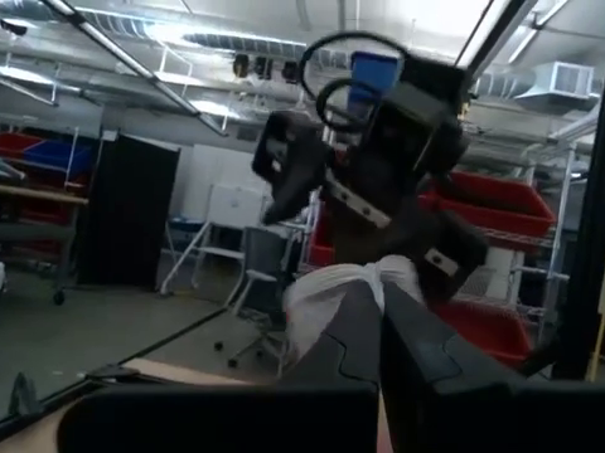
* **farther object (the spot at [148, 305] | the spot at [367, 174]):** The spot at [148, 305]
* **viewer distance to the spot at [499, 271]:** 7.7 ft
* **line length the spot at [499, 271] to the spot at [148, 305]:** 10.9 ft
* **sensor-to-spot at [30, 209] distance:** 11.9 ft
